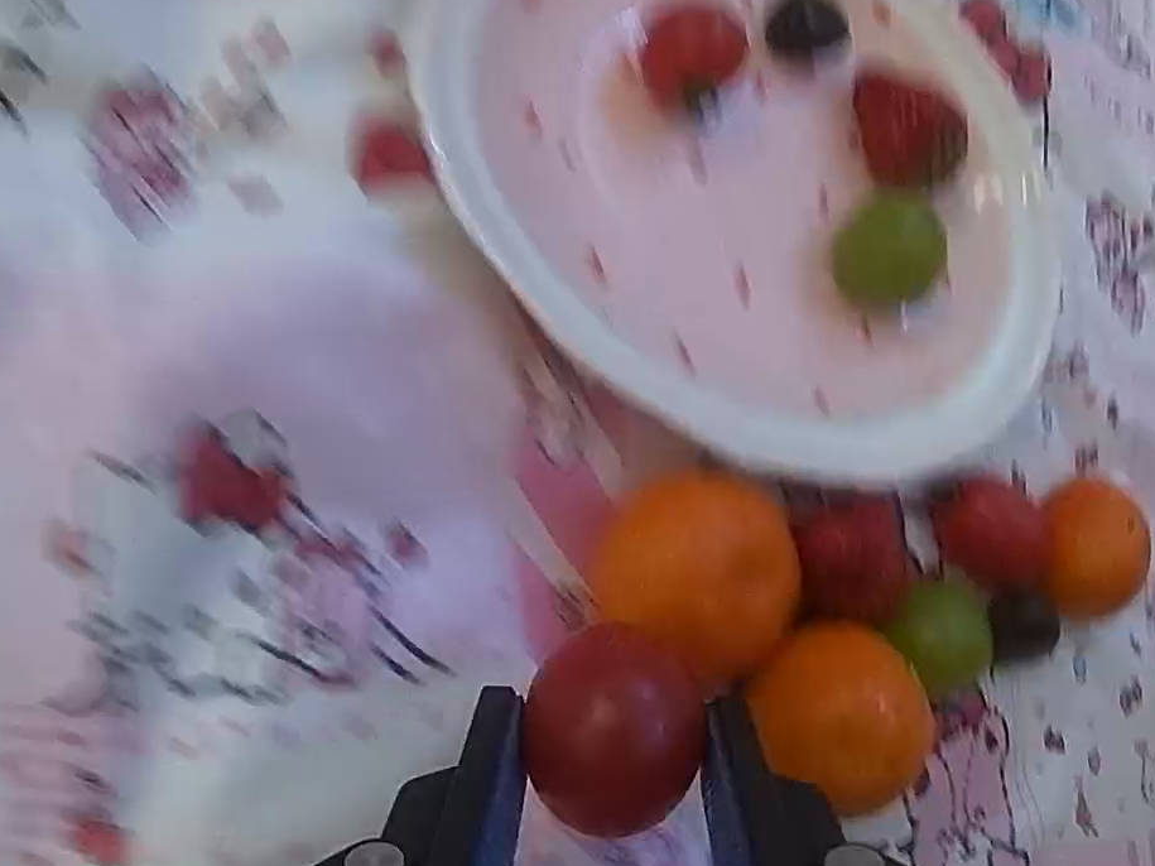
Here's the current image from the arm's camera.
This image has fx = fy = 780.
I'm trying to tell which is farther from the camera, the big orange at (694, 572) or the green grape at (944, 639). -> the green grape
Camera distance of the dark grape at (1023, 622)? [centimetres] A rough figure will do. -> about 19 cm
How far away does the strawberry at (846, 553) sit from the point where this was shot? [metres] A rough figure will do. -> about 0.17 m
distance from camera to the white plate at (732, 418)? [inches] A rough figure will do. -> about 7 in
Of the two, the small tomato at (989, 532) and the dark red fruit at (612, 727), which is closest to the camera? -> the dark red fruit
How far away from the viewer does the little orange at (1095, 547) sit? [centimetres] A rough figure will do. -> about 19 cm
